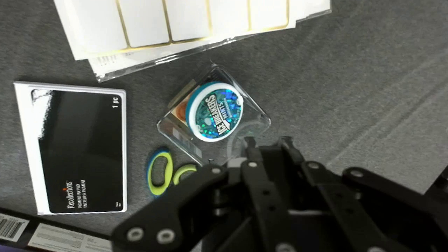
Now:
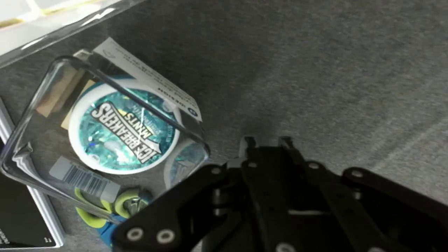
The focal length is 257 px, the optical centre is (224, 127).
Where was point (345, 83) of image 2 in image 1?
[323, 98]
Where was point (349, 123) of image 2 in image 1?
[324, 123]
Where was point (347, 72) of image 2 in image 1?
[324, 93]
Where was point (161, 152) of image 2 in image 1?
[229, 129]
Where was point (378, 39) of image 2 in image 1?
[340, 76]
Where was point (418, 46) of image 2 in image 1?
[359, 81]
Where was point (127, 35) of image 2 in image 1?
[212, 62]
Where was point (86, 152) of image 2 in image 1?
[196, 123]
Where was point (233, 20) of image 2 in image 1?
[269, 59]
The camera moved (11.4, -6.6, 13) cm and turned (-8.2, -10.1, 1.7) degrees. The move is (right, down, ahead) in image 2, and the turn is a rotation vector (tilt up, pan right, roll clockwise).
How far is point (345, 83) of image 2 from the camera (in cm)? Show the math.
In image 1: (323, 98)
Lens distortion: small
With the camera's turn undone = (323, 98) rotated by (8.2, 10.1, -1.7) degrees = (382, 51)
Disparity in x = 382 − 345 = 37 px
Pixels from centre = 382 − 224 = 158 px
Depth = (focal length × move right − pixels from centre × move ahead) / disparity = (257 × 11.4 − 158 × 13) / 37 = (2929.8 − 2054) / 37 = 875.8 / 37 = 23.7 cm
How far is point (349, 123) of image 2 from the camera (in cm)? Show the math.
In image 1: (324, 123)
Lens distortion: small
With the camera's turn undone = (324, 123) rotated by (8.2, 10.1, -1.7) degrees = (382, 80)
Disparity in y = 80 − 123 = -43 px
Pixels from centre = 80 − 127 = -47 px
Depth = (focal length × move down − pixels from centre × move ahead) / disparity = (257 × (-6.6) − (-47) × 13) / (-43) = (-1696.2 − (-611)) / (-43) = -1085.2 / (-43) = 25.2 cm
